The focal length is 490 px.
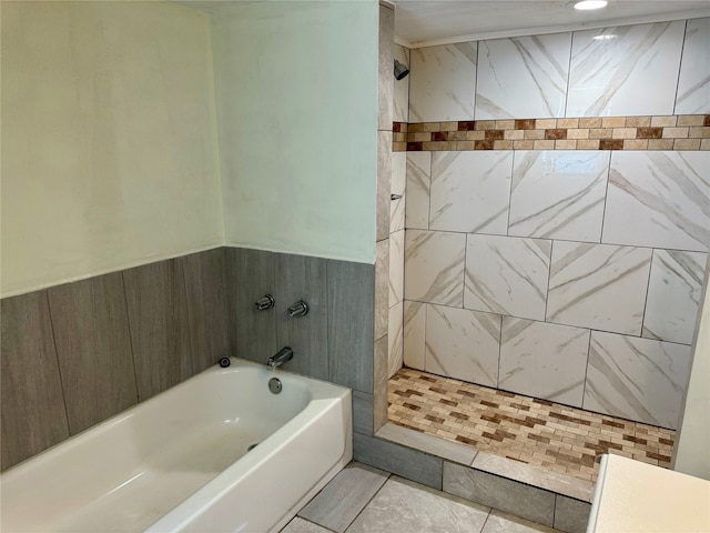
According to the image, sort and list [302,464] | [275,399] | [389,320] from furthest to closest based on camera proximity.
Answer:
[389,320], [275,399], [302,464]

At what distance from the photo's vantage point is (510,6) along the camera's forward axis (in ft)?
6.75

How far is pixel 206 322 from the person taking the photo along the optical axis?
2.49 meters

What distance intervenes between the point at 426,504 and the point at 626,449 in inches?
40.9

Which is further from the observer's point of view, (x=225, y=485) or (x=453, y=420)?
(x=453, y=420)

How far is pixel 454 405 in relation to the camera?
2760 millimetres

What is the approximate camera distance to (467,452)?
219 cm

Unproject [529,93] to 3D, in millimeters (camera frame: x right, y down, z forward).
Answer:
(919, -908, 2572)

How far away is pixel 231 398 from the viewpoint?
2.54 meters

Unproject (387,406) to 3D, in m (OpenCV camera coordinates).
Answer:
(0.17, 0.72, 2.52)

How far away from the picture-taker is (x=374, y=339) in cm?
223

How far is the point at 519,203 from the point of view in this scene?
2697 mm

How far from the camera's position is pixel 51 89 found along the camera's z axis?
5.63ft

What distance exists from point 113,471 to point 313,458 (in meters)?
0.83

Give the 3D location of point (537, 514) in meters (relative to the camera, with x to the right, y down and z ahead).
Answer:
(0.75, 1.02, 2.01)

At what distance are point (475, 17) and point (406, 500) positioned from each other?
2.19m

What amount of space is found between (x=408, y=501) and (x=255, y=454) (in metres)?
0.74

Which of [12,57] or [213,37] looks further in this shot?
[213,37]

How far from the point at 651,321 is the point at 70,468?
2716mm

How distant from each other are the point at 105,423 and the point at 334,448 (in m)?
0.98

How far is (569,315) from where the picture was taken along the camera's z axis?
2.69 m

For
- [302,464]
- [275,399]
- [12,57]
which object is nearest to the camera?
[12,57]

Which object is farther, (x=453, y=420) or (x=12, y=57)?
(x=453, y=420)
